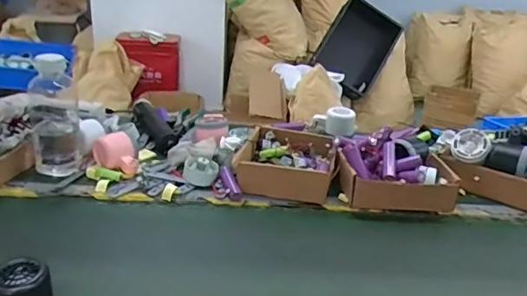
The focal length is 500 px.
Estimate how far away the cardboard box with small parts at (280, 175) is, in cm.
82.8
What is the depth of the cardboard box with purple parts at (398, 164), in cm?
78.2
